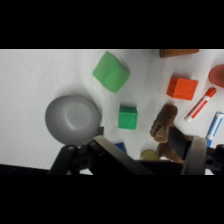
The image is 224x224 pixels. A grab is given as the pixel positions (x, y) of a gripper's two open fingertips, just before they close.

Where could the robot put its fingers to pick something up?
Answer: [[175, 99], [185, 76]]

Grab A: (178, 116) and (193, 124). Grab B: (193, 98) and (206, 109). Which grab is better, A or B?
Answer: B

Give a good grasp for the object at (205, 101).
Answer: [[194, 102], [204, 108]]

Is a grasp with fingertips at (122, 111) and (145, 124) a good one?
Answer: No

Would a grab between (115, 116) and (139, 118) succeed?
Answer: Yes

